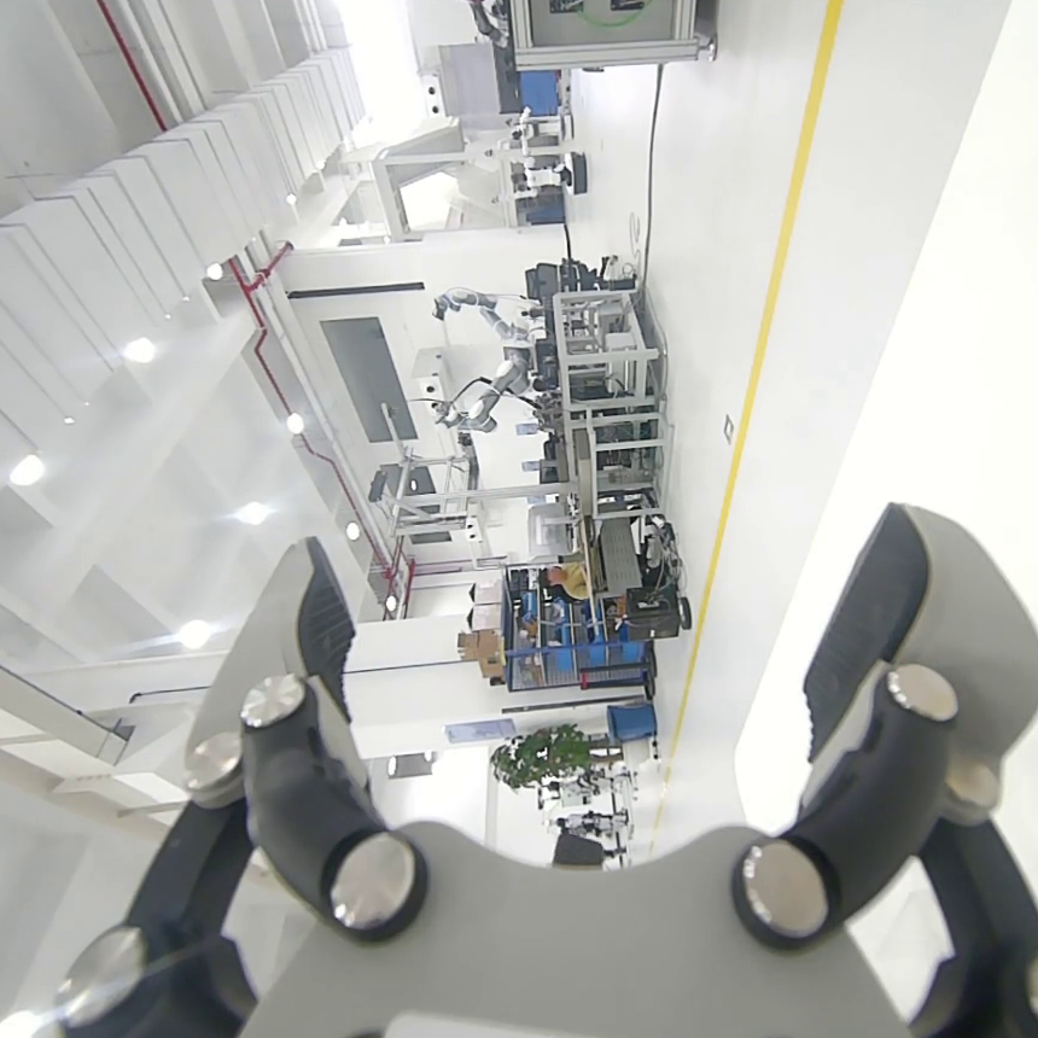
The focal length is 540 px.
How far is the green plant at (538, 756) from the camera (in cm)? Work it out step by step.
Physical size: about 109.1 cm
Endpoints: (492, 770), (589, 742)
Size in the image = sqrt((589 - 492)^2 + (770 - 742)^2) = 101 px
Depth = focal length * physical size / size in the image = 540 * 109.1 / 101 = 583.3 cm
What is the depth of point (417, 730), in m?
5.398
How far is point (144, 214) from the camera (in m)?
3.766
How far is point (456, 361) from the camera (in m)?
6.436
